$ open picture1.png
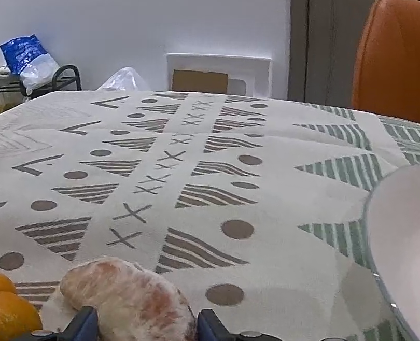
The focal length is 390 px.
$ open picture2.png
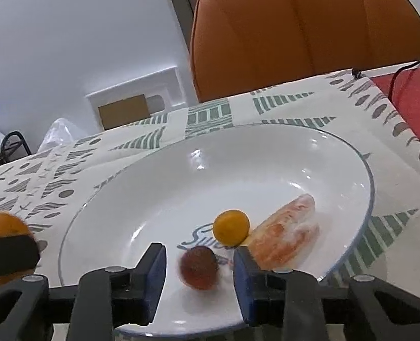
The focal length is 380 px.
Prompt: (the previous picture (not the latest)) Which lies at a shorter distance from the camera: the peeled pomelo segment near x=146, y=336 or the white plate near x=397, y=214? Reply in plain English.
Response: That's the peeled pomelo segment.

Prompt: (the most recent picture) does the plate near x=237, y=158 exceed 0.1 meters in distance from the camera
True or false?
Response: True.

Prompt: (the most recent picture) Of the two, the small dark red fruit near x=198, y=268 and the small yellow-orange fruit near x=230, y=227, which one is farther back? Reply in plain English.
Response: Farther: the small yellow-orange fruit

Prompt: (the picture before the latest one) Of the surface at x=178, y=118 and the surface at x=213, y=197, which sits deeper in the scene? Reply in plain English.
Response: The surface at x=178, y=118, I'd say.

